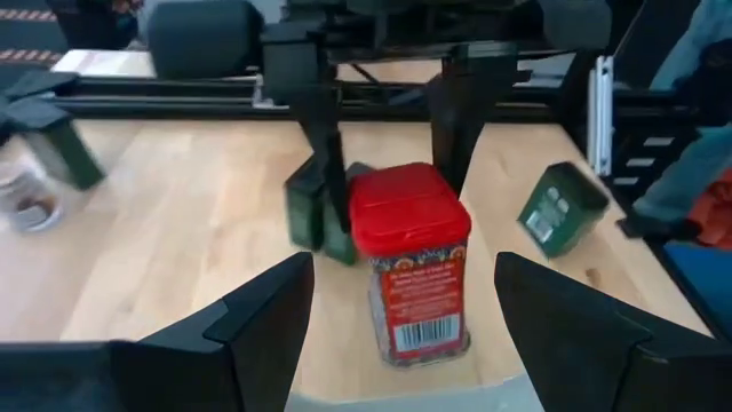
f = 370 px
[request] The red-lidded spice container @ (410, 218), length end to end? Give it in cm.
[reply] 9.7
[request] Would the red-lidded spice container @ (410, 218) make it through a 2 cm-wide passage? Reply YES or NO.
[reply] NO
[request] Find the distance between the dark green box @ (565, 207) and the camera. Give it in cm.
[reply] 34.5
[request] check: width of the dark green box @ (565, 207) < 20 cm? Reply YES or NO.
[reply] YES
